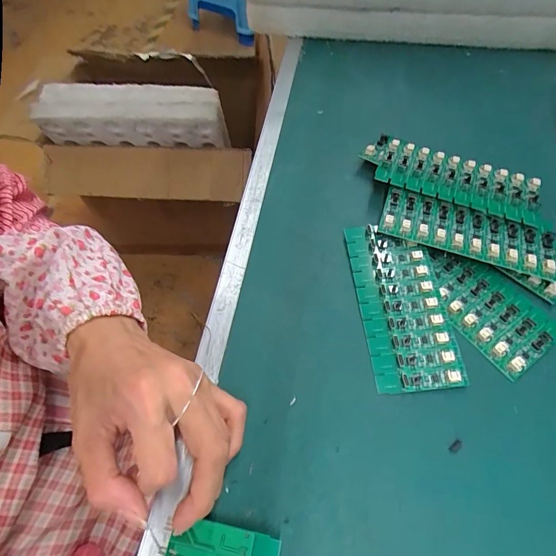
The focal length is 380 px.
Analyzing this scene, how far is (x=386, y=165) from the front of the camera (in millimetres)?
343

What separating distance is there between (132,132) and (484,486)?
0.857 metres

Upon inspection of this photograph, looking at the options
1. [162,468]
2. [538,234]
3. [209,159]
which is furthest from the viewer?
[209,159]

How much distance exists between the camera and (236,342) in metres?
0.289

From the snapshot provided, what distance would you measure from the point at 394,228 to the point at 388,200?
1.28 inches

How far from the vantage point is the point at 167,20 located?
7.448 ft

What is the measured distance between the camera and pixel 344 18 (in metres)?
0.495

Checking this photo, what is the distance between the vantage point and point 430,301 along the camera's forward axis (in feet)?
0.949

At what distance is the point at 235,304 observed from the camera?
30.3cm

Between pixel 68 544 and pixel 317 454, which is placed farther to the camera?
pixel 68 544

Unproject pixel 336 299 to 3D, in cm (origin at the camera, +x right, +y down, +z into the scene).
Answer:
(4.6, 1.7, 30.3)

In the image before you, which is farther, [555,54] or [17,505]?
[555,54]

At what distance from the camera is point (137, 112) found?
78.3 cm

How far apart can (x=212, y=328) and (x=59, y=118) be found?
2.409ft

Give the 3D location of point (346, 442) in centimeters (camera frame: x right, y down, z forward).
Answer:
(4.6, 10.9, 25.3)

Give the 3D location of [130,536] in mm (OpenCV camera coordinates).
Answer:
(-129, 225, 335)

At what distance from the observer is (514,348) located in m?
0.280

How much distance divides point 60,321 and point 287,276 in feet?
0.550

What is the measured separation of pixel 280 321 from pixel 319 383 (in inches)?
2.20

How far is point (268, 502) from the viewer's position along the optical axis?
9.18 inches

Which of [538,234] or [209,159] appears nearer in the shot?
[538,234]

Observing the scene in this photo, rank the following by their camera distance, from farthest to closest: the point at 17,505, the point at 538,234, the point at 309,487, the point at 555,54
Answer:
the point at 555,54 → the point at 538,234 → the point at 17,505 → the point at 309,487
